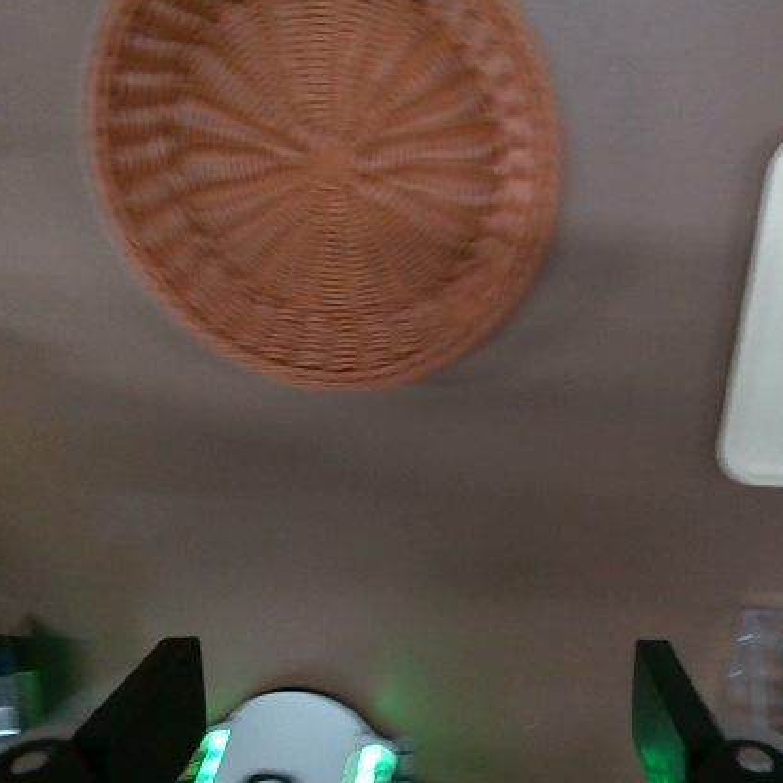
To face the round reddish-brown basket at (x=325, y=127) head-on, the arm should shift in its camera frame up.
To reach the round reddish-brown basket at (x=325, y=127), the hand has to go left.
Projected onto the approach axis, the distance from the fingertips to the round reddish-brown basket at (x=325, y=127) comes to 349 millimetres.
